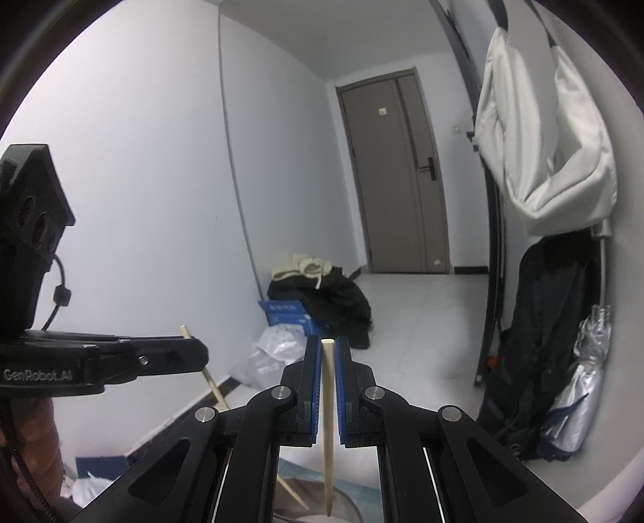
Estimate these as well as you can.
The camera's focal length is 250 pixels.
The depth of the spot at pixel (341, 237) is 2.3 m.
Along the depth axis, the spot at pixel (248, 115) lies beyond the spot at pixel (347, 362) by 1.1 m.
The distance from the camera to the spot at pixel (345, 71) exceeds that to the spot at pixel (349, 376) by 1.8 m.
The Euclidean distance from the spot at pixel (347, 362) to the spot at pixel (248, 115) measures 1.6 m.
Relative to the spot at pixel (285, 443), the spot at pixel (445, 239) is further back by 2.1 m.
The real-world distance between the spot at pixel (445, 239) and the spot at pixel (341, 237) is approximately 1.0 m.
